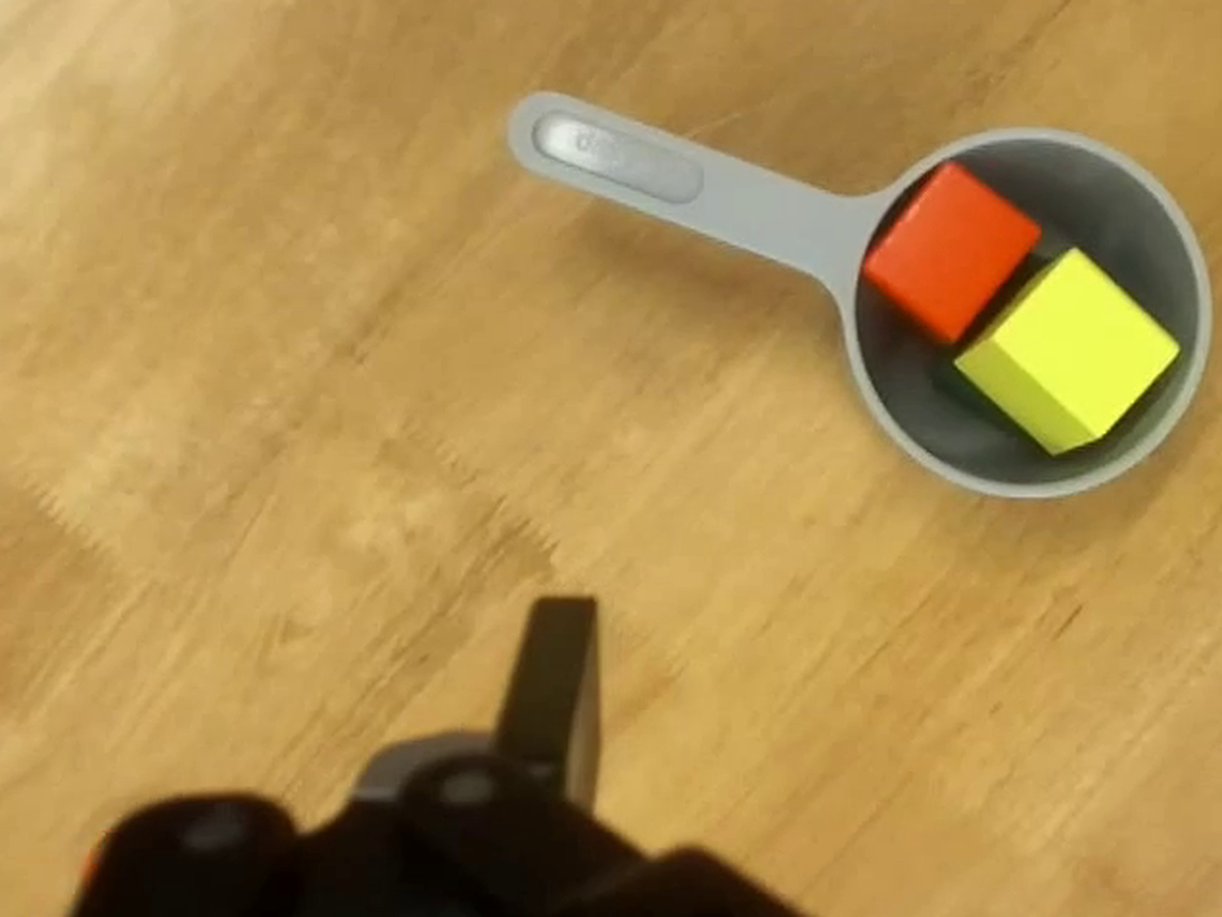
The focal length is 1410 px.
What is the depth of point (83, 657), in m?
0.380
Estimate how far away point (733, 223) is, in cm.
32.2
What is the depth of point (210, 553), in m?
0.380
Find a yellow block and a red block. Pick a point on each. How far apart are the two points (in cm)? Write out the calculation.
Yellow block: at (1067, 350), depth ≈ 31.9 cm
Red block: at (952, 252), depth ≈ 32.3 cm
Offset in the image plane ≈ 3.4 cm
Depth offset = 32.3 - 31.9 = 0.4 cm
Total distance = sqrt(offset in the image plane^2 + depth offset^2) = sqrt(3.4^2 + 0.4^2) = 3.4 cm
